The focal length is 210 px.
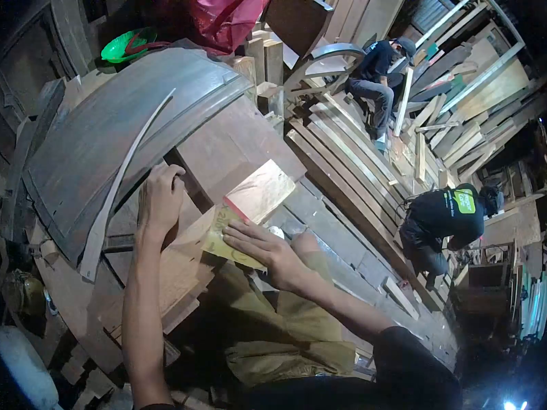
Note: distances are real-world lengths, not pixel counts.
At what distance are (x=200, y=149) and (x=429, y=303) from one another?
2.092 m

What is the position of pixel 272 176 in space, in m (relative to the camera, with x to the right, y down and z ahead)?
(-0.002, -0.055, 0.404)

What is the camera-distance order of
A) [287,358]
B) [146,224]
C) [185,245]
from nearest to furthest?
1. [146,224]
2. [185,245]
3. [287,358]

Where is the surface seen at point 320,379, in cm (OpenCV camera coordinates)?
(10.6, 42.3, 36.7)

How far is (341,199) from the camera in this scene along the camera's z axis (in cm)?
122.7

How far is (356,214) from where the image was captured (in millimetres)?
1236

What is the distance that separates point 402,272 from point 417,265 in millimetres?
142

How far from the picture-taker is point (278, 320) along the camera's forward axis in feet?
1.555

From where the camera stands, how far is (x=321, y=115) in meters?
1.265

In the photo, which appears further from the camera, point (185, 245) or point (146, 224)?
point (185, 245)

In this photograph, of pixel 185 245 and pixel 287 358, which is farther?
pixel 287 358

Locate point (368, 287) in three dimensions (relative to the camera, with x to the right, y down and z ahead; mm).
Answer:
(613, 543, 1200)

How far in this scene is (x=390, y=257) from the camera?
1.275 meters

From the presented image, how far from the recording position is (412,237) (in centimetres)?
122.2

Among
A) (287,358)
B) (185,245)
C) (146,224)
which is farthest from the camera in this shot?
(287,358)

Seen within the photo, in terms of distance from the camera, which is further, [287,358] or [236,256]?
[287,358]

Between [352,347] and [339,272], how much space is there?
0.692m

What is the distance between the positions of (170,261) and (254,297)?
1.071ft

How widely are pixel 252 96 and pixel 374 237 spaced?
1.116 m

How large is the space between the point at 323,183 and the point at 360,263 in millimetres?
585

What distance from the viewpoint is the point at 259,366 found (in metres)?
0.375

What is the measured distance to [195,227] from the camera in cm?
33.6

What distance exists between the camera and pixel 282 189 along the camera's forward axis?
408 mm
